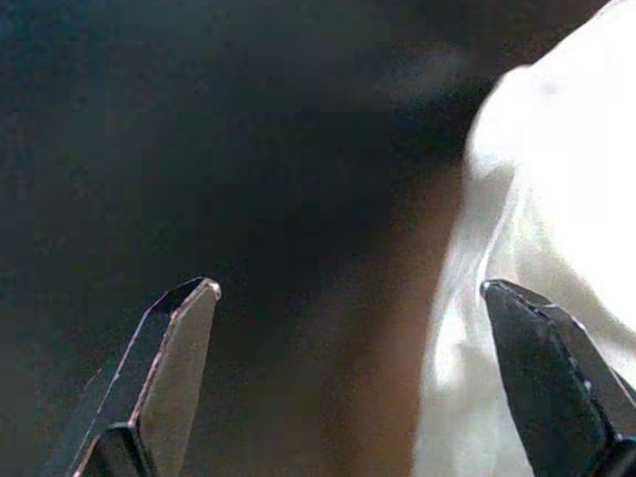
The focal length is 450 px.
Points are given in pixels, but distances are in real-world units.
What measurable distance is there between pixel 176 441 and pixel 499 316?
0.244 feet

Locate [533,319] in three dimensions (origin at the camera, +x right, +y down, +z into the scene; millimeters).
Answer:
(42, 16, 89)

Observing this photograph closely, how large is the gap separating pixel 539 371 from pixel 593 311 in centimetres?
4.0

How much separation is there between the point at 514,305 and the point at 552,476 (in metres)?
0.033

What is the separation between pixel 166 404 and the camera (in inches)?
3.05

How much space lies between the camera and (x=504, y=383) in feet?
0.341

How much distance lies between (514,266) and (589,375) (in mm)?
67

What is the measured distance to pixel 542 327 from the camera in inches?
3.37

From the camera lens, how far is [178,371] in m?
0.083

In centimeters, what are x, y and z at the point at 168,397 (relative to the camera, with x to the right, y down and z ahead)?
(-2.6, 2.7, 7.8)

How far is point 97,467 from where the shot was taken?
64 millimetres

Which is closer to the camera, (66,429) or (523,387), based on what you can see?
(66,429)

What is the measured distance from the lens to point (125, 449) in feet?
0.219

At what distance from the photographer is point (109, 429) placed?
6.5 centimetres

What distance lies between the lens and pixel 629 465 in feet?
0.213

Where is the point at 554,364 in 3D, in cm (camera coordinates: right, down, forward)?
(4.2, 2.2, 8.0)

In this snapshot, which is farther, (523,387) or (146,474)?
(523,387)

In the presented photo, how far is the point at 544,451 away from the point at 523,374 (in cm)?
1.5

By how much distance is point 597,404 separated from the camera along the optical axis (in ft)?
0.226
